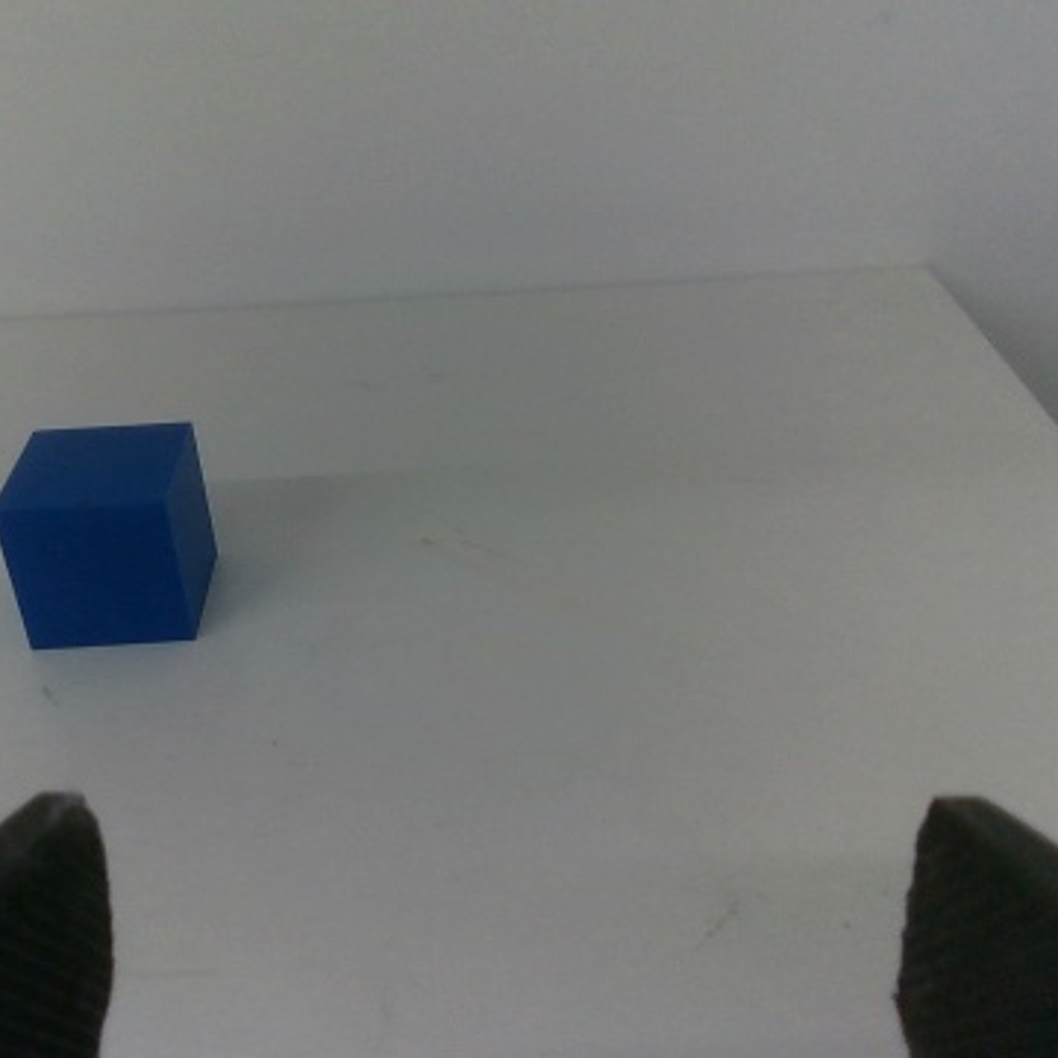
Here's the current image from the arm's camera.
Prompt: Does a 10 cm opening suffice to grasp the blue cube near (104, 518) across its width? True or false?
Response: true

